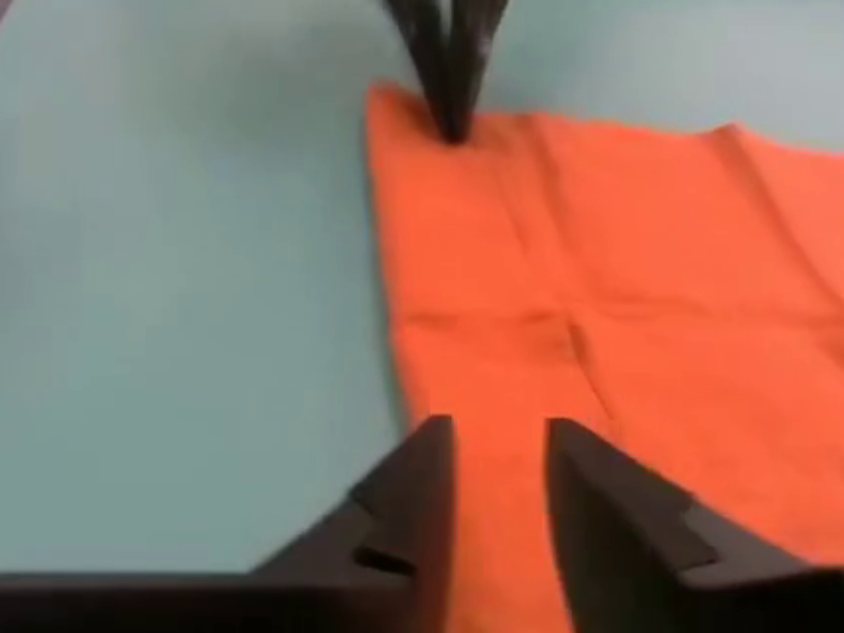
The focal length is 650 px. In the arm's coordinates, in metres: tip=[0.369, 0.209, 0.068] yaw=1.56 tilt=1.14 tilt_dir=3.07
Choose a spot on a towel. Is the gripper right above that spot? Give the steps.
Towel: at (706, 314)
Where the gripper would land: (454, 584)
Offset right in the image ≈ 0.089 m
Offset up in the image ≈ 0.098 m
Image right, in the arm's axes = (cos(yaw), sin(yaw)) = (cos(1.56), sin(1.56)) = (0.011, 1.000)
Image up, in the arm's axes = (-sin(yaw), cos(yaw)) = (-1.000, 0.011)
Move = offset right * image right + offset up * image up = 0.089 * (0.011, 1.000) + 0.098 * (-1.000, 0.011) = (-0.097, 0.090) m
Goal = tip + move = (0.369, 0.209) + (-0.097, 0.090) = (0.272, 0.299) m
Length of the move = sqrt((-0.097)^2 + 0.090^2) = 0.132 m
Lined up (within 0.02 m)? 0.132 >= 0.02, so no
